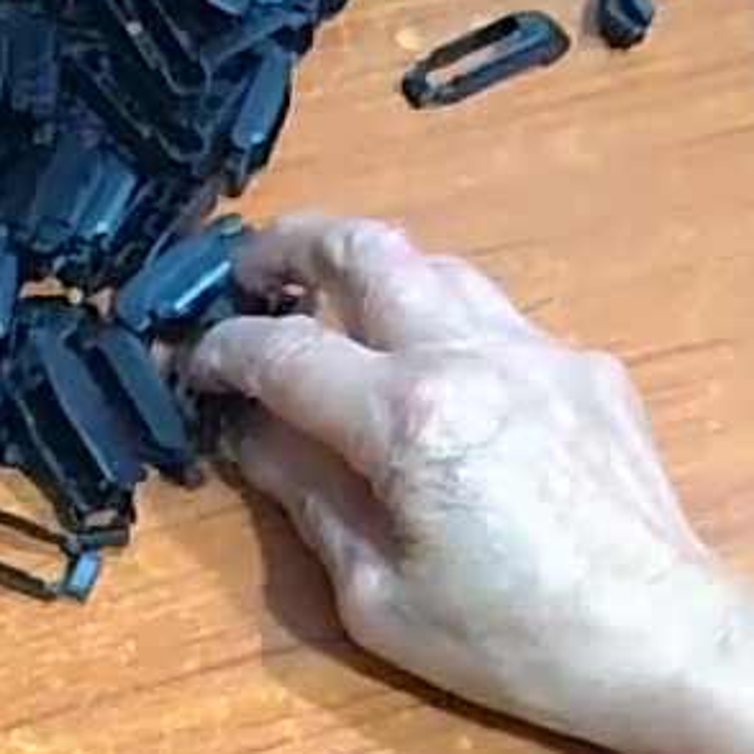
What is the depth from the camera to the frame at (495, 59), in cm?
46.0
